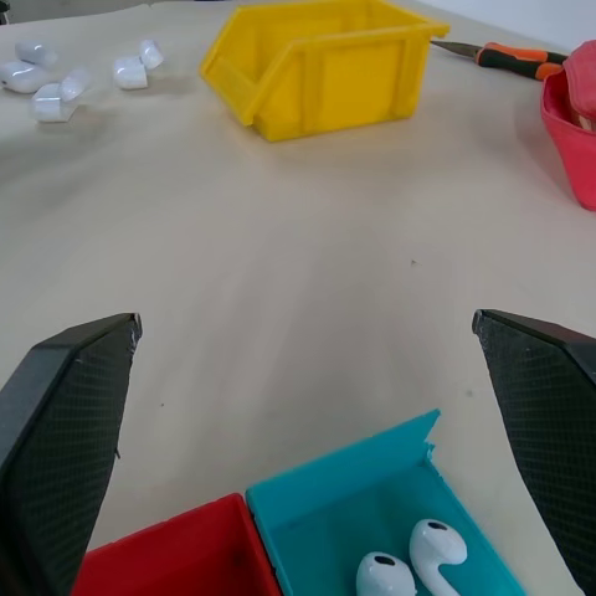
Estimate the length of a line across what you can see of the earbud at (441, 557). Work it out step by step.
True span ≈ 1.7 cm
Endpoints: (410, 557), (466, 557)
Span in pixels = 466 - 410 = 56 px
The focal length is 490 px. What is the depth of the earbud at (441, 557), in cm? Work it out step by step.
Depth = focal length · true span / span in pixels = 490 · 1.7 / 56 = 14.9 cm
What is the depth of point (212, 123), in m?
0.436
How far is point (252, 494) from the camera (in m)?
0.145
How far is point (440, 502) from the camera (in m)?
0.168
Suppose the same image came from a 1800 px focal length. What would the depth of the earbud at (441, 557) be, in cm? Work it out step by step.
Depth = focal length · true span / span in pixels = 1800 · 1.7 / 56 = 54.6 cm
